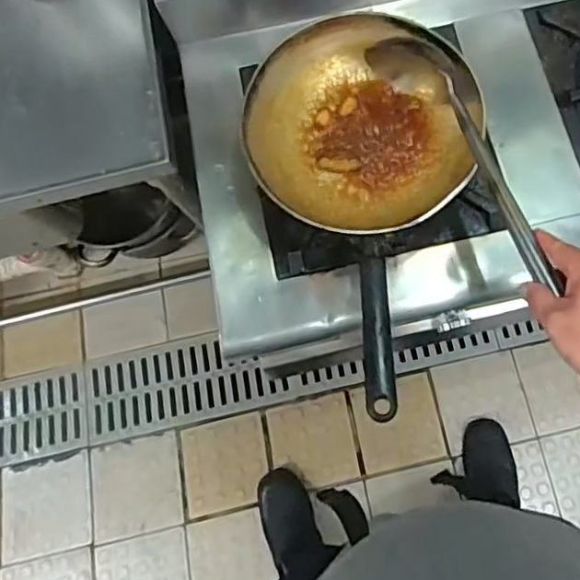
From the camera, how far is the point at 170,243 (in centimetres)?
167.3

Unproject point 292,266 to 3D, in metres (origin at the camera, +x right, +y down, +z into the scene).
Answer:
(0.005, -0.035, 0.763)

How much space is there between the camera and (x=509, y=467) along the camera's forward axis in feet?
4.898

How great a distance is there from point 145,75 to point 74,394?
3.863 ft

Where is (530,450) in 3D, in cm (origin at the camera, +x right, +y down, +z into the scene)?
(59.8, 38.3, 152.1)

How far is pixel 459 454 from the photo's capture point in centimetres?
155.0

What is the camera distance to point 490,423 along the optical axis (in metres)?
1.531

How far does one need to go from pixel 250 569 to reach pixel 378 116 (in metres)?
1.192

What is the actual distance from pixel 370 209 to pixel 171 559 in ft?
3.991

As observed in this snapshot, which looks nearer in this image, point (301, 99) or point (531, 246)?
point (531, 246)

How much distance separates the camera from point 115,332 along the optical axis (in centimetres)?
179.0

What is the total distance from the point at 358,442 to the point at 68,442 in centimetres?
75.4

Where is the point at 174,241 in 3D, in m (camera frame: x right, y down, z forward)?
(-0.301, -0.144, 1.675)

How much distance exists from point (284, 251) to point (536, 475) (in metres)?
1.079

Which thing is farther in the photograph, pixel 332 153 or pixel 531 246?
pixel 332 153

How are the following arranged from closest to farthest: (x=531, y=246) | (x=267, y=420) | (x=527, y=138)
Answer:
(x=531, y=246) < (x=527, y=138) < (x=267, y=420)

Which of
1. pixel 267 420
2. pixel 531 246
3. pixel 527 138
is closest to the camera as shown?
pixel 531 246

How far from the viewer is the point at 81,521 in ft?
5.599

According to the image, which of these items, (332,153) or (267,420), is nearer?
(332,153)

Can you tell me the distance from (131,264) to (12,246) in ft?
1.004

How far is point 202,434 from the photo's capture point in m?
1.687

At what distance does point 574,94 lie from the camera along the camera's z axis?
746 mm

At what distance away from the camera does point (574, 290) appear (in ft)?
1.559
